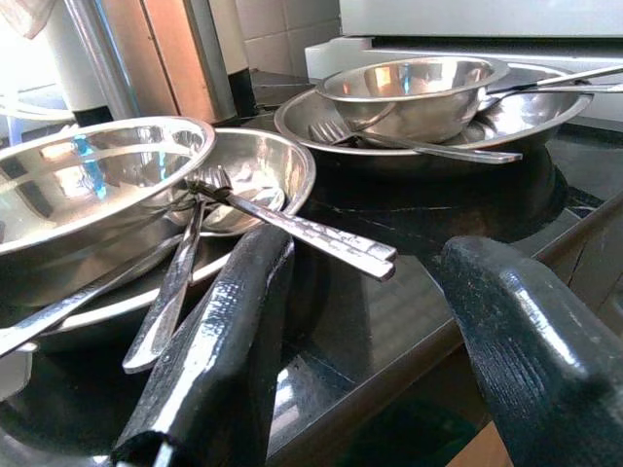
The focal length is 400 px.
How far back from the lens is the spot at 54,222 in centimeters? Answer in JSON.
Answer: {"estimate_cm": 20.4}
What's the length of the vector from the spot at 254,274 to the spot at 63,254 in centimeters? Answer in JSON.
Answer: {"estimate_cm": 11.1}
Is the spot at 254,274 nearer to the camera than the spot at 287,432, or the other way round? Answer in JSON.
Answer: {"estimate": "spot at 254,274"}
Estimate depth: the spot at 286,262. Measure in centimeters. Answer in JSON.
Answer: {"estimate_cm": 8.8}
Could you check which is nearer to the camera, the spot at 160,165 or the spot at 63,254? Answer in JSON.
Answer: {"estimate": "spot at 63,254"}
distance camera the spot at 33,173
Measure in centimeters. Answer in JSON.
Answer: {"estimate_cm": 21.2}
